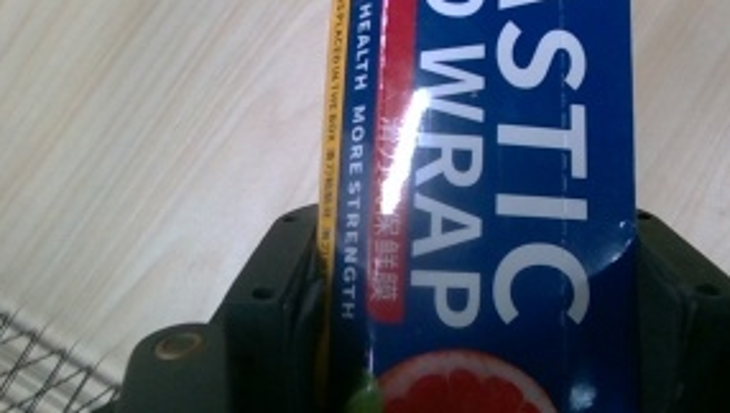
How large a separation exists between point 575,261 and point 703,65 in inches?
7.88

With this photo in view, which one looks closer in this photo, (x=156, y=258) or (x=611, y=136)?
(x=611, y=136)

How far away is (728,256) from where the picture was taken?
228 millimetres

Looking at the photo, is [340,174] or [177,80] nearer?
[340,174]

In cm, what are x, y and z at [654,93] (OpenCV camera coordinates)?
(12.5, -4.9, 22.9)

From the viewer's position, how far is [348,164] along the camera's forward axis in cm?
8.5

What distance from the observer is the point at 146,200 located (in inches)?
9.23

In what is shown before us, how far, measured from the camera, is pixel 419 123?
84mm

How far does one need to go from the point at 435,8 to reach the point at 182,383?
0.214ft

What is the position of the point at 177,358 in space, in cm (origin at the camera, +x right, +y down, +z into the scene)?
(-2.2, 1.8, 6.8)

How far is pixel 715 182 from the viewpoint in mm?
228

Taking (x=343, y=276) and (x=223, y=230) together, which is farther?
(x=223, y=230)

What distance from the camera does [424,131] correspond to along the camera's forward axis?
3.30 inches

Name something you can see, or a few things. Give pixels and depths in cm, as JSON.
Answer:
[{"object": "box", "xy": [506, 133], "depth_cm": 8.4}]

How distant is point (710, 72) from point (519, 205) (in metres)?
0.202

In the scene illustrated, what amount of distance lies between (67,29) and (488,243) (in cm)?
22.2

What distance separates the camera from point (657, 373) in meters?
0.074

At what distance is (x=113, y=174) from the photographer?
0.235 m
